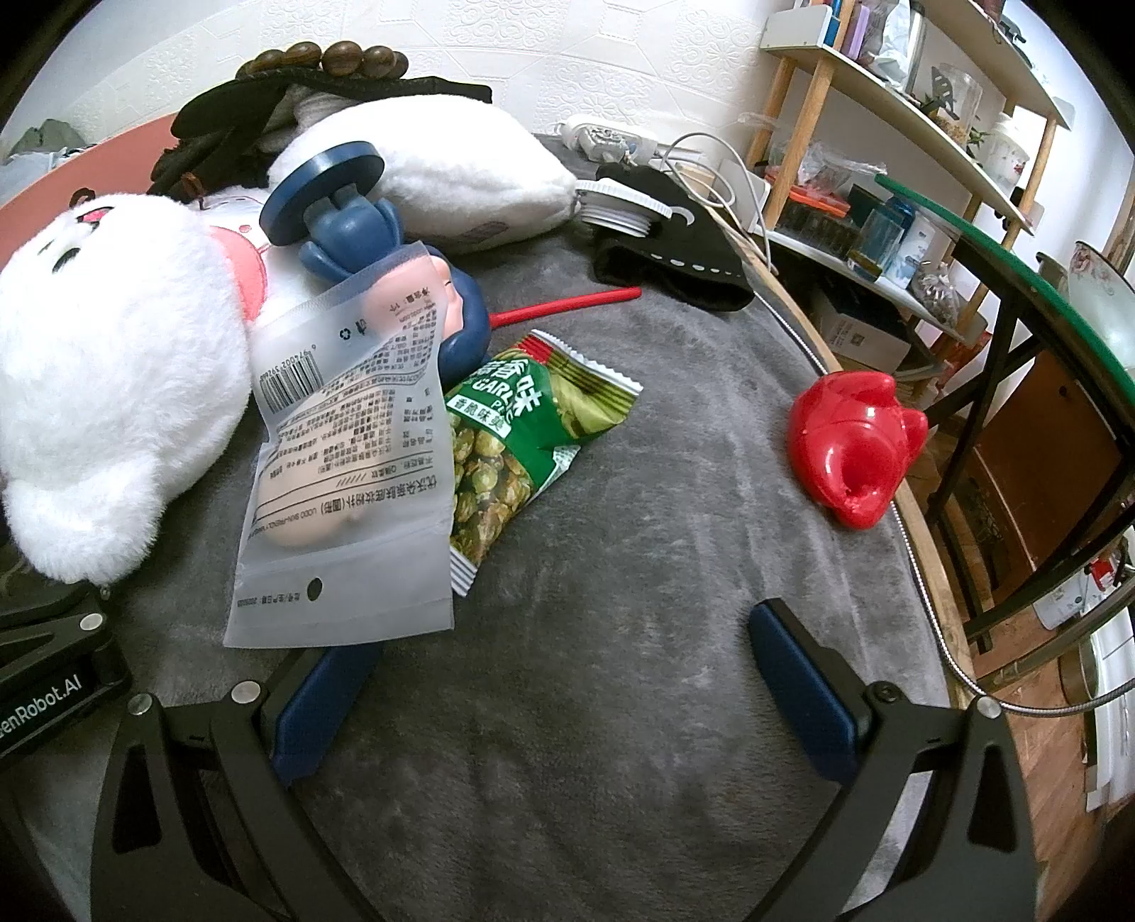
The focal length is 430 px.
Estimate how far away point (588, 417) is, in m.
0.14
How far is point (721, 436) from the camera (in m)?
0.17
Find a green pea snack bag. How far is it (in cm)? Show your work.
Pixel: (526, 411)
Edge pixels: (446, 396), (546, 486)
Size in the image = sqrt((546 - 446)^2 + (486 - 396)^2) = 135 px
Real size ≈ 4.1 cm
Distance from the camera = focal length * real size / size in the image = 430 * 4.1 / 135 = 13.1 cm
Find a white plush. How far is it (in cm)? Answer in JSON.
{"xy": [467, 177], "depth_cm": 17.3}
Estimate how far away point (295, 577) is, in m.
0.09
